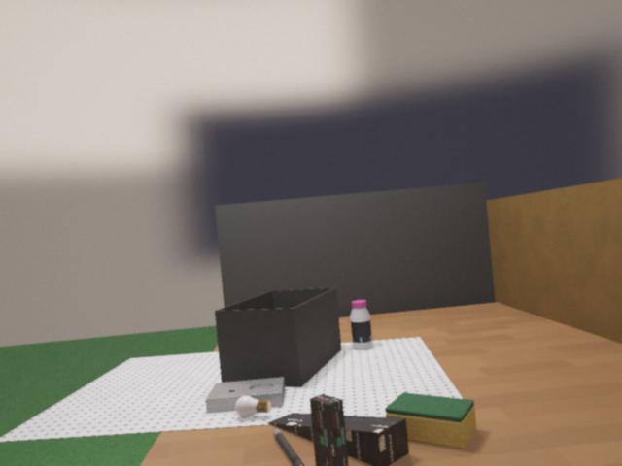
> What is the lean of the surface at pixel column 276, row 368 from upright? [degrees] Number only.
0
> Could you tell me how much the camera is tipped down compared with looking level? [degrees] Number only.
0
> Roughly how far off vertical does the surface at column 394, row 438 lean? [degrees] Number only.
0
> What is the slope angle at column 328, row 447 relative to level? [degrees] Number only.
90
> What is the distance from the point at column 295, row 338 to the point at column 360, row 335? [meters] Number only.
0.251
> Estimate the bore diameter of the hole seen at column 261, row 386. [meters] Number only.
0.039
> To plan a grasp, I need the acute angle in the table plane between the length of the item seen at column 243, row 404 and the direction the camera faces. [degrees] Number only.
77
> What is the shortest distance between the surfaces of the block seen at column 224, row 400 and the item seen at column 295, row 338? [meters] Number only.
0.011
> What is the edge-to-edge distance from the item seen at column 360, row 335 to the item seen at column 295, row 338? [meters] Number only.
0.024
